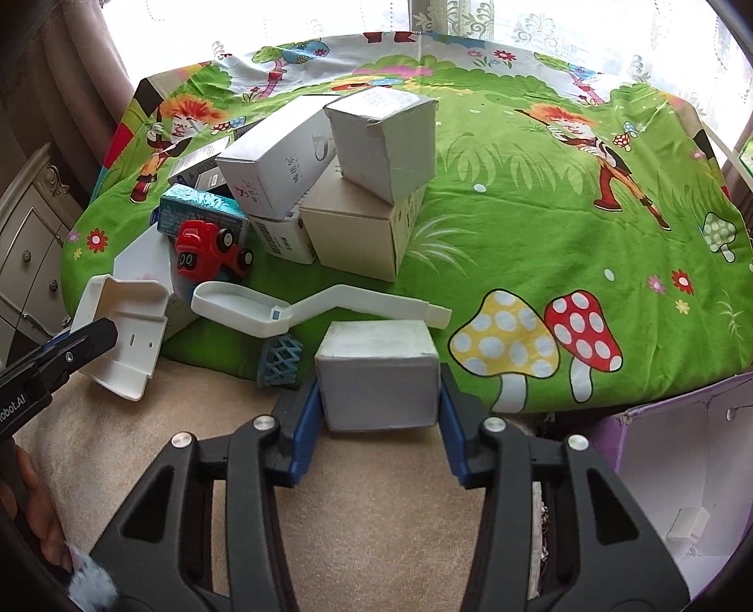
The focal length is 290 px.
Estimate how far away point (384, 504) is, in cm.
8.3
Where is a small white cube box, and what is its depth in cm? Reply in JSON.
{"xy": [377, 370], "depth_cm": 9.9}
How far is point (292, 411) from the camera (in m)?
0.08
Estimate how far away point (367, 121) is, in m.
0.10
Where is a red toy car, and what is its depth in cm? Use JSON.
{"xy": [205, 247], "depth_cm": 14.3}
